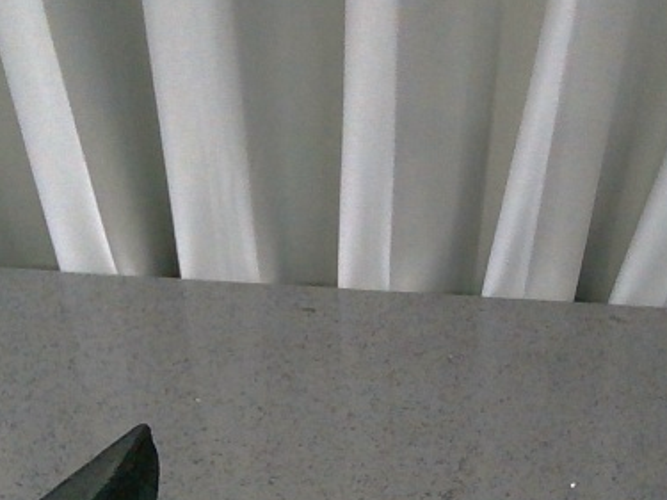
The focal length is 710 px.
Q: The point at (502, 399) is how far from the camera in cm?
A: The camera's distance to the point at (502, 399) comes out to 52.2 cm.
Q: How far from the point at (127, 157) is the point at (502, 399) in cm?
A: Measured point to point, the point at (502, 399) and the point at (127, 157) are 38.5 cm apart.
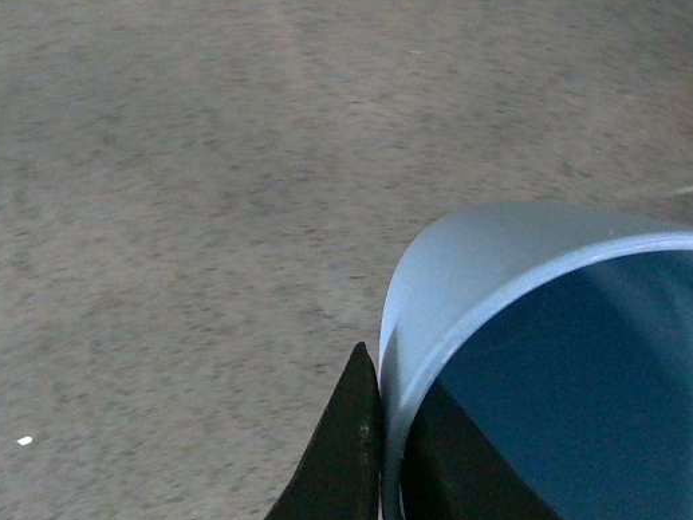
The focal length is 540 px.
Q: The point at (63, 363) is how far from the camera in cm?
A: The camera's distance to the point at (63, 363) comes out to 26.6 cm.
Q: How far from the point at (662, 91) is the point at (284, 426) in cm?
A: Measured point to point, the point at (284, 426) and the point at (662, 91) are 27.1 cm apart.
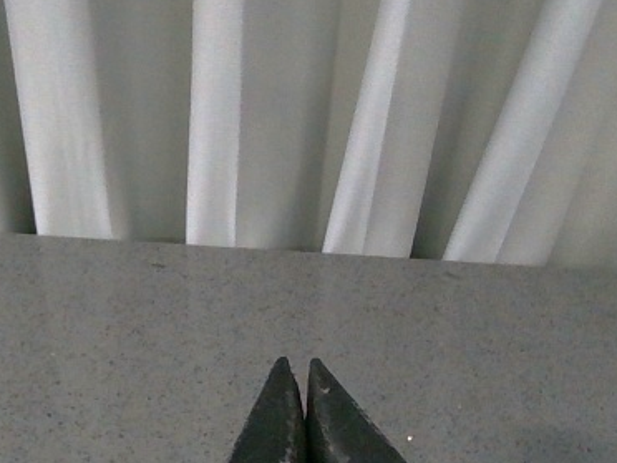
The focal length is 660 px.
Q: The point at (388, 43) is how far from the camera in cm?
A: The camera's distance to the point at (388, 43) comes out to 53.0 cm.
Q: How far from the point at (471, 135) is the point at (97, 311) in cm?
A: Measured point to point, the point at (97, 311) and the point at (471, 135) are 36.8 cm apart.
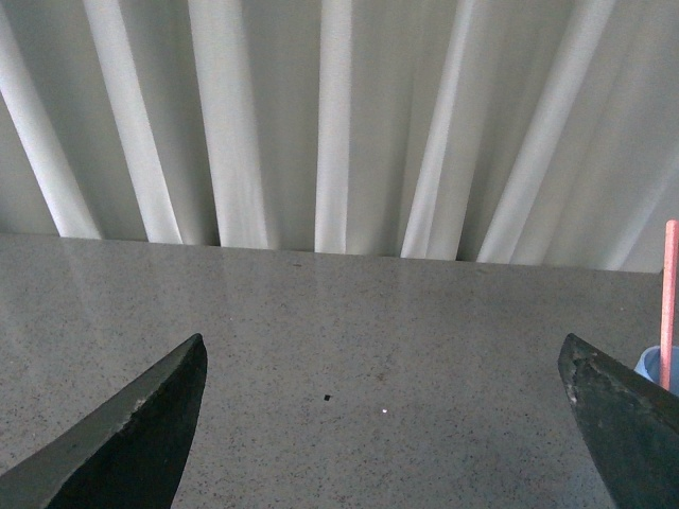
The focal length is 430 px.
Q: The point at (290, 207) is how far from the camera in cm?
A: The camera's distance to the point at (290, 207) comes out to 65.9 cm.
Q: How far from the point at (290, 207) is the point at (183, 153) in cm?
A: Measured point to point, the point at (183, 153) and the point at (290, 207) are 17.3 cm apart.
